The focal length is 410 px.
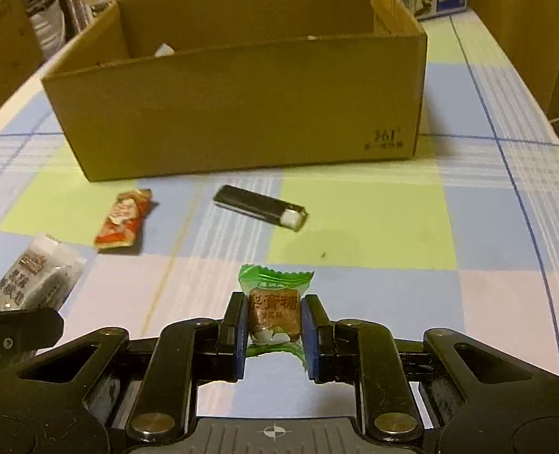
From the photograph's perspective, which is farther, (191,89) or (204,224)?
(204,224)

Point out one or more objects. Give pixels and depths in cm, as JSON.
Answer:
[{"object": "green candy", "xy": [275, 306], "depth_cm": 14.1}]

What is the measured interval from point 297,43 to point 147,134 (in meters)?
0.160

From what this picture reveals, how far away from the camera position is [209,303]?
11.71 inches

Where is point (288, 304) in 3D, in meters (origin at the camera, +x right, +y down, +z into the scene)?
(0.003, 0.027, 0.142)

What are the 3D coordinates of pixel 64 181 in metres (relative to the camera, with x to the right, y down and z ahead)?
(-0.239, -0.048, 0.413)

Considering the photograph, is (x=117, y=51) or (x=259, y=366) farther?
(x=117, y=51)

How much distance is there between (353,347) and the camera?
97 mm

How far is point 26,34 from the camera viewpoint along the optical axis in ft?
3.973

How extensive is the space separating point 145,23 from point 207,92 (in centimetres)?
24.0

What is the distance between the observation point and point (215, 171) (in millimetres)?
399

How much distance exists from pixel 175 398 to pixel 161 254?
0.916 feet

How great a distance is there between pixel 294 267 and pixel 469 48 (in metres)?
0.469

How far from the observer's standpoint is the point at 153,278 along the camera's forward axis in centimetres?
31.6

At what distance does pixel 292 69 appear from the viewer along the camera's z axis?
312 millimetres

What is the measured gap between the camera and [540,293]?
0.270 meters

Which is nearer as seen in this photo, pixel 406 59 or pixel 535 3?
pixel 406 59

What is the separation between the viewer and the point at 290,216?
0.337 metres
